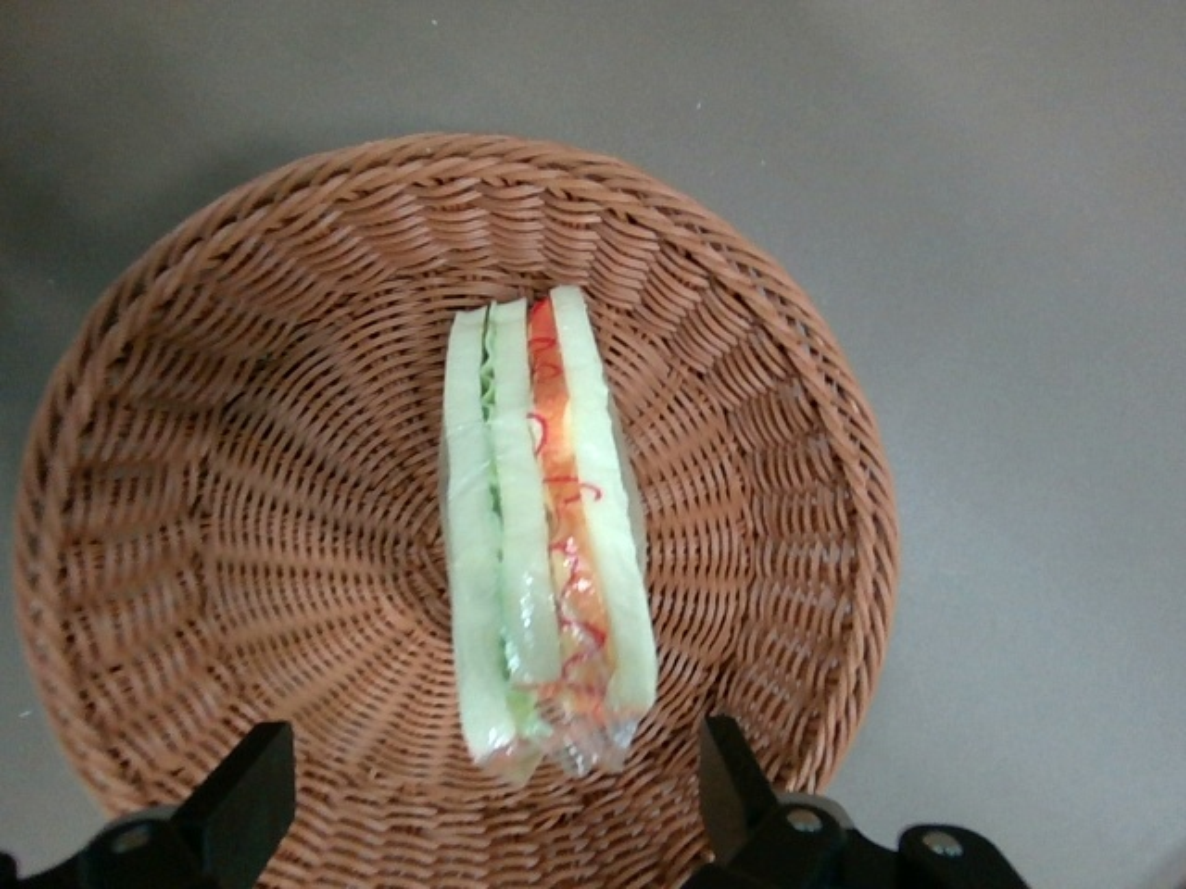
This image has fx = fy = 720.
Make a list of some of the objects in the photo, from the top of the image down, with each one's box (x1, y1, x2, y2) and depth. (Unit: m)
- brown wicker basket: [15, 135, 897, 889], 0.270 m
- wrapped sandwich: [441, 287, 658, 783], 0.172 m

